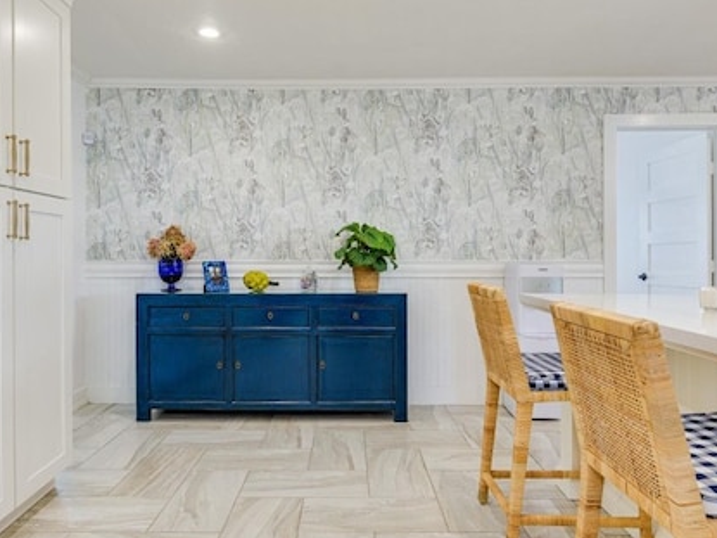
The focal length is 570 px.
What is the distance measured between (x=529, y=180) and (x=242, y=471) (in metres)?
2.70

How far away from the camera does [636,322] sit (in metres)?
1.03

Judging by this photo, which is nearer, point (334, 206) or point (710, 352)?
point (710, 352)

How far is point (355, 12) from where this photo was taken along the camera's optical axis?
9.18 ft

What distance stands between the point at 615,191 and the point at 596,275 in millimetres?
597

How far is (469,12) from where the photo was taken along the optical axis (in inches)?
112

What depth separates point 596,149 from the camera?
13.3 feet

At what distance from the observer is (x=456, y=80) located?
156 inches

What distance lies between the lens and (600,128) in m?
4.05

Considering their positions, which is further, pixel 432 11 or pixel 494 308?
pixel 432 11

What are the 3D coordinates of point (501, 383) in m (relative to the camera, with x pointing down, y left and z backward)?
(0.41, -0.52, -2.12)

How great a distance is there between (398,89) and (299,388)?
7.01 feet

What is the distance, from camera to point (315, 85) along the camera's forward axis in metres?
3.94

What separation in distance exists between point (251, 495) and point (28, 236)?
138cm

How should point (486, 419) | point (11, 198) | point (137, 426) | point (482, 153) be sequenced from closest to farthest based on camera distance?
point (11, 198)
point (486, 419)
point (137, 426)
point (482, 153)

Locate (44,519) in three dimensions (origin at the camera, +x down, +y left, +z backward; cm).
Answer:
(96, 121, -215)

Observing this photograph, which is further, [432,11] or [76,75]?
[76,75]

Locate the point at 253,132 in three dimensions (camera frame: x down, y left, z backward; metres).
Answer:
(-0.95, 0.74, -3.94)

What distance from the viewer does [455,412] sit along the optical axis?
3830 mm

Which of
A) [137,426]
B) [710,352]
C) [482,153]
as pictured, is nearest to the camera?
[710,352]

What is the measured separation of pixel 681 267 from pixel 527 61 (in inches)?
78.1

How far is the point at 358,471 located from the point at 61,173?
187 cm

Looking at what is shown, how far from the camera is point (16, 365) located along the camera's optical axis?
79.1 inches
